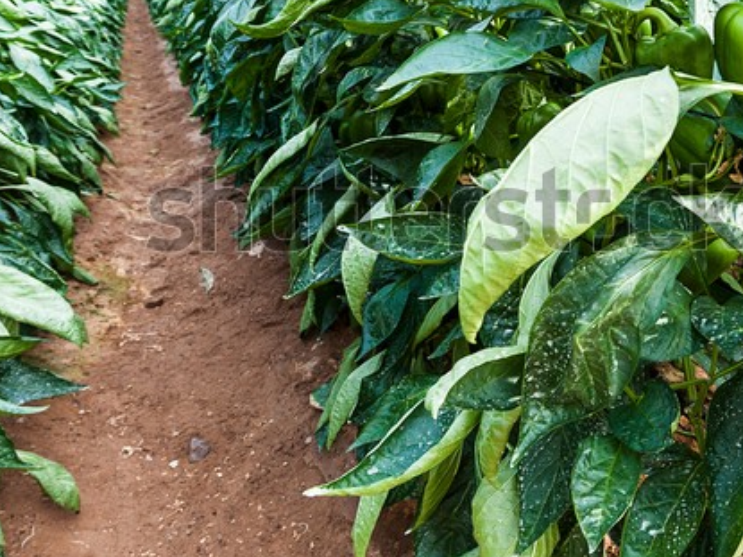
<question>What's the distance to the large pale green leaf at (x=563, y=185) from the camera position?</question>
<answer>43.8 centimeters</answer>
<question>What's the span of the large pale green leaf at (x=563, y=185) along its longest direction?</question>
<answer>17.1 centimeters</answer>
